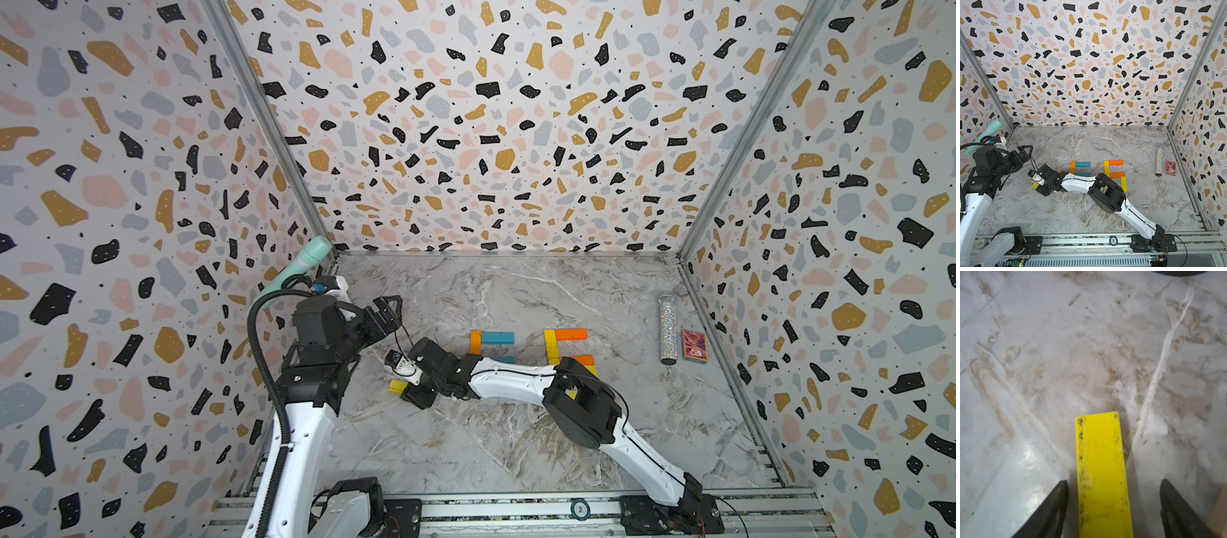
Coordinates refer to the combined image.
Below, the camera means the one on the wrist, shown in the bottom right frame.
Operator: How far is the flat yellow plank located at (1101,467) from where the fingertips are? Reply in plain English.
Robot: The flat yellow plank located at (1101,467) lies roughly 1.7 cm from the fingertips.
